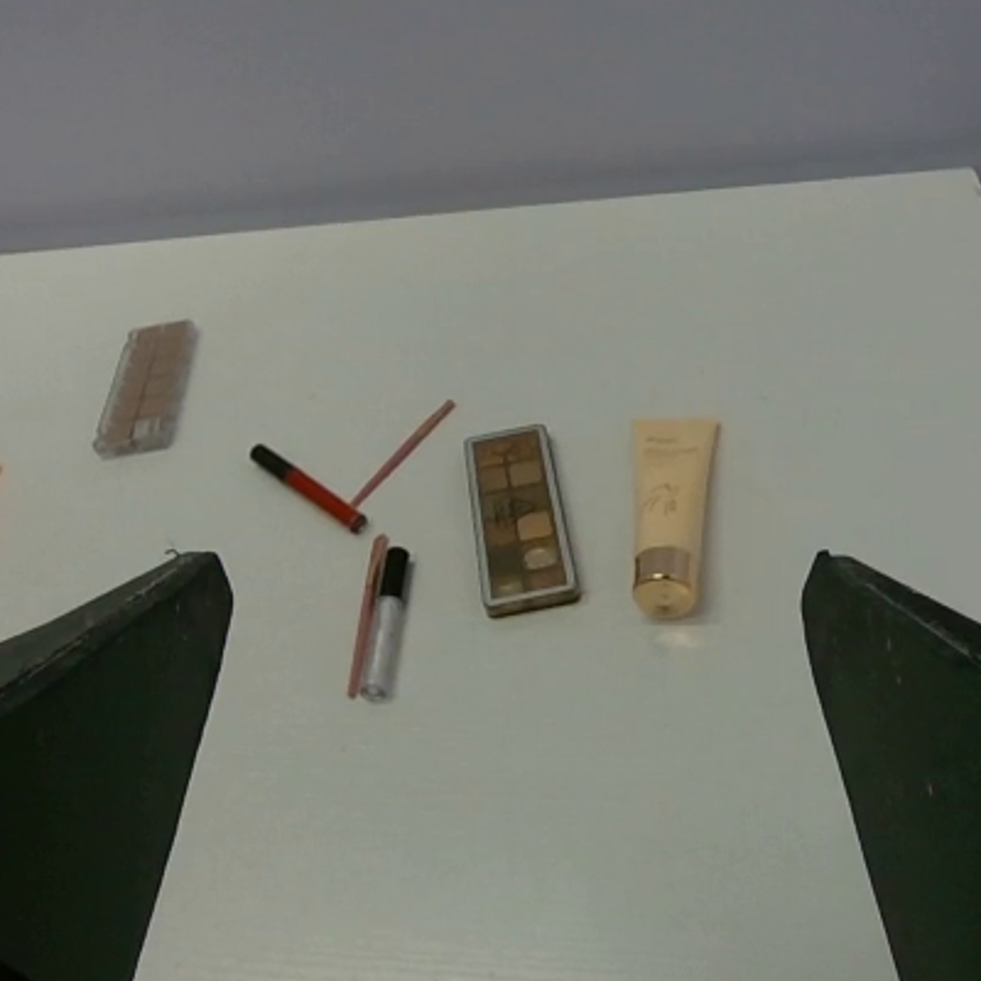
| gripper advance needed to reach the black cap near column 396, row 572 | 21.3 cm |
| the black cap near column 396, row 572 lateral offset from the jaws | 6.4 cm to the left |
